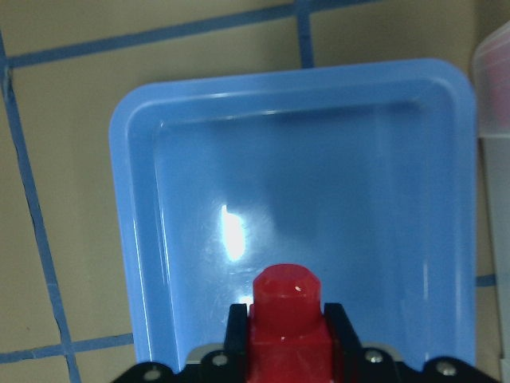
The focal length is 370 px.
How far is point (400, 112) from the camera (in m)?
0.287
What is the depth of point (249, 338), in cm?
12.9
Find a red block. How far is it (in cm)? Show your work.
Pixel: (286, 318)
Edges: (249, 323), (327, 323)
Size in the image = 327 − 249 = 78 px
Physical size ≈ 2.9 cm
Distance = focal length × physical size ÷ size in the image = 370 × 2.9 ÷ 78 = 13.8 cm
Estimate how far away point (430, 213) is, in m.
0.291
